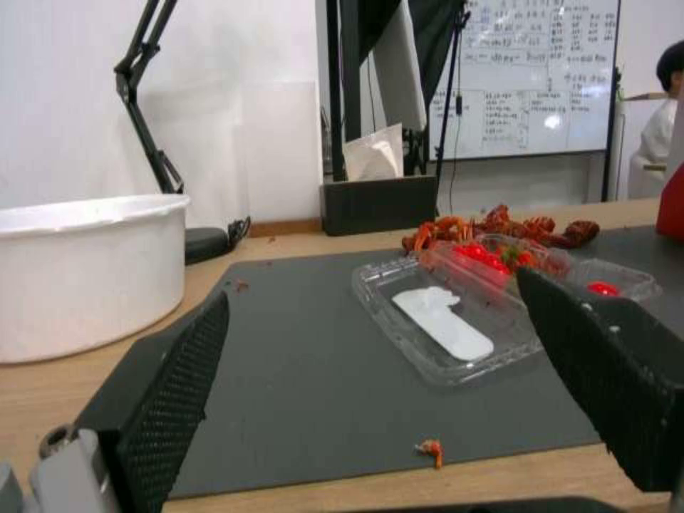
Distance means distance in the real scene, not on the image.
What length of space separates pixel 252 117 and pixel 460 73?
2187mm

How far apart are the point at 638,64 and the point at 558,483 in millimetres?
3488

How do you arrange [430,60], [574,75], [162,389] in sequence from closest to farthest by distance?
[162,389] → [430,60] → [574,75]

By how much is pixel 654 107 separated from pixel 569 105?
2.012 feet

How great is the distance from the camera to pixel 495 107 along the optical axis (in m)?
2.52

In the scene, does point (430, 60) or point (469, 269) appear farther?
point (430, 60)

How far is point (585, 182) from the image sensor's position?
2975 millimetres

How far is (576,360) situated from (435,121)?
2570 mm

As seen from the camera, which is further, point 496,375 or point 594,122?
point 594,122

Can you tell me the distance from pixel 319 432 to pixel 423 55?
1.29m

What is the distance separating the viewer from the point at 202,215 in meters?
0.75

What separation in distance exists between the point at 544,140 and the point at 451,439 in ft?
9.77

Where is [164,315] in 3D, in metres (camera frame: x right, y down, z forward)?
(-0.188, 0.045, 0.370)

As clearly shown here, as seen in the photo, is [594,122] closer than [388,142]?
No

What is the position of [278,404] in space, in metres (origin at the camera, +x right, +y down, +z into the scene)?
(-0.039, 0.069, 0.221)

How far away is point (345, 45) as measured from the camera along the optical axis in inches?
33.26

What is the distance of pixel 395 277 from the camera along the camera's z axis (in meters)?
0.40

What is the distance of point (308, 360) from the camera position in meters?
0.27

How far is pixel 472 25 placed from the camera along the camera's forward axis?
239.7cm

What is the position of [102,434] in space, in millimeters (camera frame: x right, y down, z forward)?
(-46, 26, 67)

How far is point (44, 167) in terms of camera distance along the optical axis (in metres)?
0.70

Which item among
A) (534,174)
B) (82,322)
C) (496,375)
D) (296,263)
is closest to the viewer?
(496,375)

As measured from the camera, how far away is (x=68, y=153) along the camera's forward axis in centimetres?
69.8
